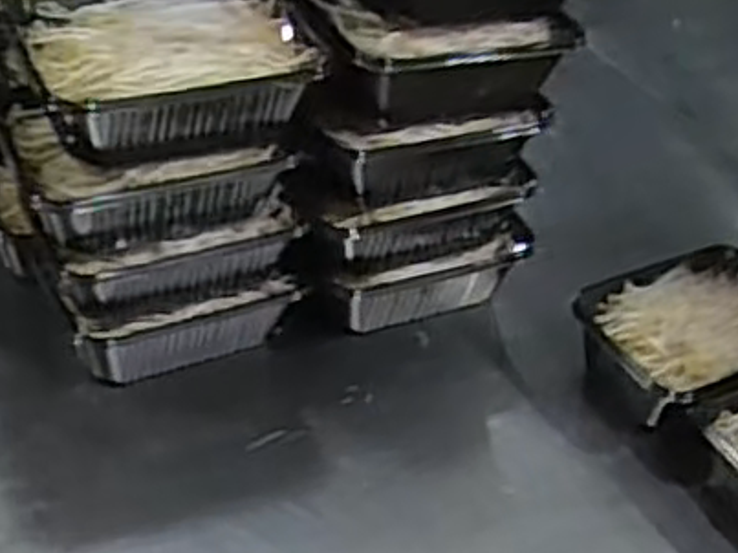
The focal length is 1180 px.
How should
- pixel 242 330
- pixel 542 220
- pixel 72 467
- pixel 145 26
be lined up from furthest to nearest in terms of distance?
pixel 542 220 > pixel 242 330 > pixel 72 467 > pixel 145 26

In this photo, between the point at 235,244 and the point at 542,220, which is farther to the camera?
the point at 542,220

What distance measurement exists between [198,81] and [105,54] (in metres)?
0.06

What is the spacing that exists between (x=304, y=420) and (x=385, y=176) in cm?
18.4

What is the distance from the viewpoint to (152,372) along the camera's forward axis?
852mm

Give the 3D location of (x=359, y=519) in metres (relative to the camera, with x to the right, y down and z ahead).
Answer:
(-0.006, 0.162, 0.790)

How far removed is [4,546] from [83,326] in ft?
0.50

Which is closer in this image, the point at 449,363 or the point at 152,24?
the point at 152,24

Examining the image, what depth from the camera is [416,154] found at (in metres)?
0.82

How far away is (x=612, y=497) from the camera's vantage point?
2.669ft

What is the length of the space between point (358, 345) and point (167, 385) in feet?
0.48

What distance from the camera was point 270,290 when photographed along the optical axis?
2.843 ft

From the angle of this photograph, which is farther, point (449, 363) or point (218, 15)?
point (449, 363)

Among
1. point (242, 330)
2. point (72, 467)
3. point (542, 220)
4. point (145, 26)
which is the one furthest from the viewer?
point (542, 220)

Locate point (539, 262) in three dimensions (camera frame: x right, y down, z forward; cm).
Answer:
(14.2, -1.2, 98.1)

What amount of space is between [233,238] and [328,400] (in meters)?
0.14

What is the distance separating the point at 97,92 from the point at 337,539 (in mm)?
325

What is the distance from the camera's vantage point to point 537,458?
2.767 feet

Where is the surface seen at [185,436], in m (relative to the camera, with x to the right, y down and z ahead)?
(-0.128, 0.112, 0.824)

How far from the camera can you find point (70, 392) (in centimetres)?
84.0

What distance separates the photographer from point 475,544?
0.78 meters

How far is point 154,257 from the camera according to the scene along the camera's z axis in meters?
0.78

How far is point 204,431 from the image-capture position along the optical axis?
0.83 metres
